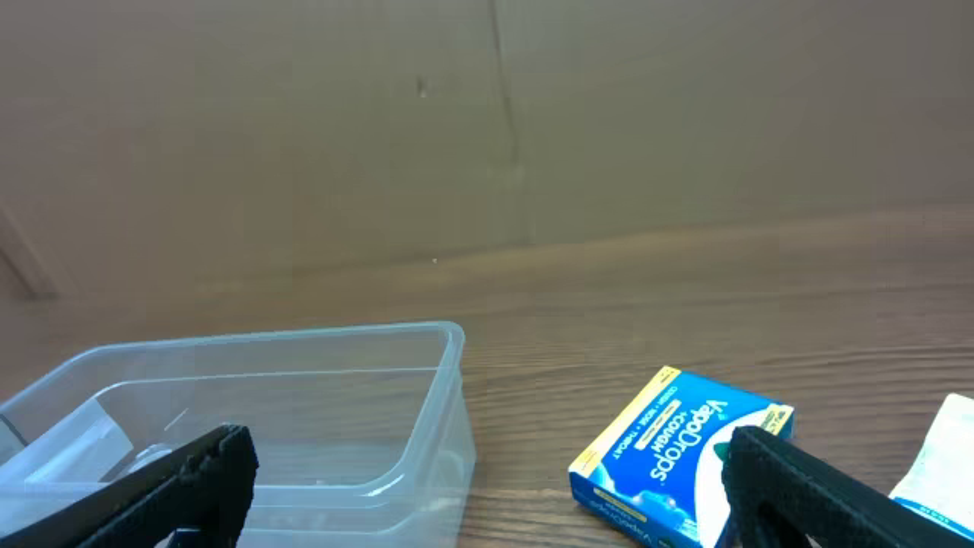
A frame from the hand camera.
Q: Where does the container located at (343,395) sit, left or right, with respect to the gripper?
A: Left.
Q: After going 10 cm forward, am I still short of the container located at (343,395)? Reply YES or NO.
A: YES
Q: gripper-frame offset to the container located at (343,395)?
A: 9.6 cm to the left, 14.5 cm down, 19.9 cm forward.
